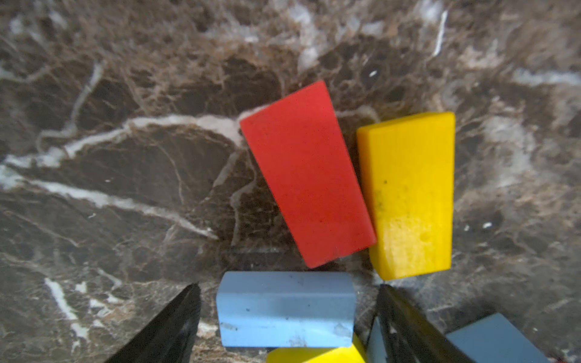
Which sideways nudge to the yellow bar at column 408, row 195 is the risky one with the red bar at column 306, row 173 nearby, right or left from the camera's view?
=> left
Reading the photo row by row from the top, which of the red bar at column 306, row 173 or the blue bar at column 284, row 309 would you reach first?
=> the red bar
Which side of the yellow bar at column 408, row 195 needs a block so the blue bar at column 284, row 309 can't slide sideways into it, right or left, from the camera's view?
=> left
